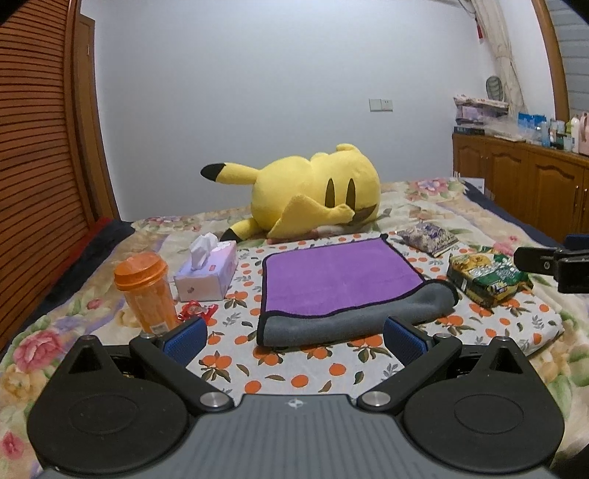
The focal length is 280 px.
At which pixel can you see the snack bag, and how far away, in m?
(487, 275), 0.386 m

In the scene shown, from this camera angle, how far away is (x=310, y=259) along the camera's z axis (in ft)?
1.959

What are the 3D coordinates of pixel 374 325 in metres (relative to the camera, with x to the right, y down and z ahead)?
(0.108, 0.098, 0.365)

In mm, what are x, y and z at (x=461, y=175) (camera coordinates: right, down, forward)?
(1243, -601, 1743)

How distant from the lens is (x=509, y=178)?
1227mm

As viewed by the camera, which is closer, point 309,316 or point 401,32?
point 309,316

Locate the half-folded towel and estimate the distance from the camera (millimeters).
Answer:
[342, 279], 504 millimeters

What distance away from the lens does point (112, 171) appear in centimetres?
163.7

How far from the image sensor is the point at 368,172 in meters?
0.745

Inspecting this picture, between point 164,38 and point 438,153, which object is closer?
point 164,38

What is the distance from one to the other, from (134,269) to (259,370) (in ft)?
0.704

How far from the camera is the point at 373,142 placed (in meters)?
1.739

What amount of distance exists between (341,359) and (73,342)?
46.6 cm

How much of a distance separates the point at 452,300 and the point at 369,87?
5.663 ft

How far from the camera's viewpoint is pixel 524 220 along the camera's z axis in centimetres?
116.5

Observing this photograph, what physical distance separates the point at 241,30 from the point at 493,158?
6.053ft

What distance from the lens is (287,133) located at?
66.12 inches

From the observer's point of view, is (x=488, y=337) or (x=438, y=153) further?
(x=438, y=153)

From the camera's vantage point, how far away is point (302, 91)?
156.7cm
